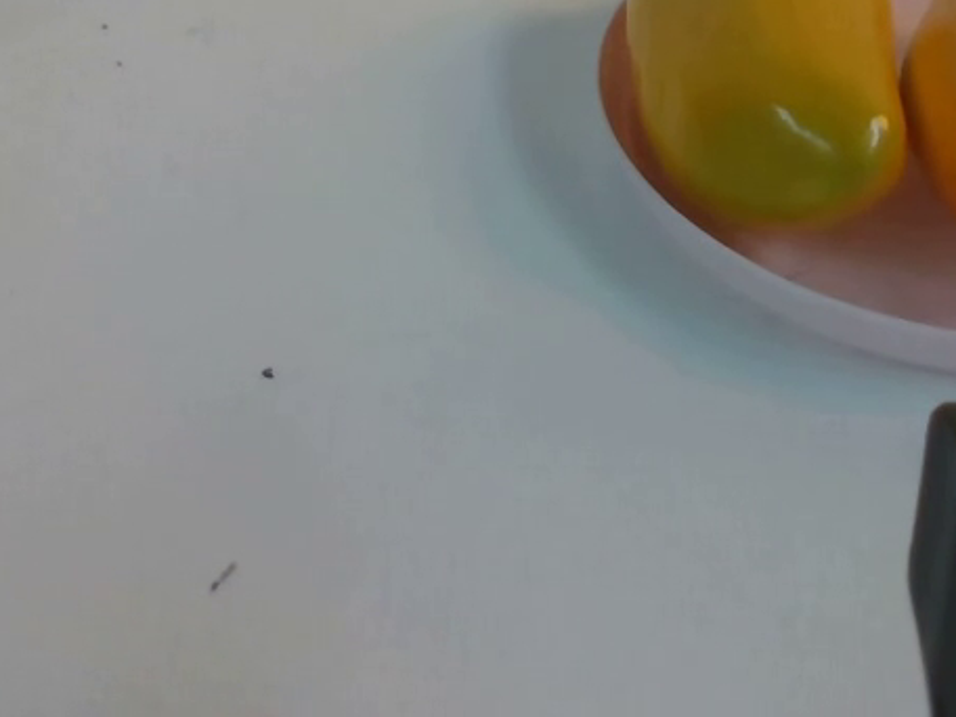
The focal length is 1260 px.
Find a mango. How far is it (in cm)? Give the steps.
Location: (759, 5)
Endpoints: (631, 65), (892, 35)
Apparent span = sqrt((892 - 631)**2 + (65 - 35)**2) = 263 px
Real span ~ 6.2 cm
Distance from the camera = focal length * real span / apparent span = 1260 * 6.2 / 263 = 29.7 cm
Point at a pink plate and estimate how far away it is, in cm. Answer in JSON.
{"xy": [898, 286], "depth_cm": 29.4}
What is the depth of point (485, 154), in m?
0.34
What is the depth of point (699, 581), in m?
0.24
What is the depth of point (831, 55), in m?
0.28
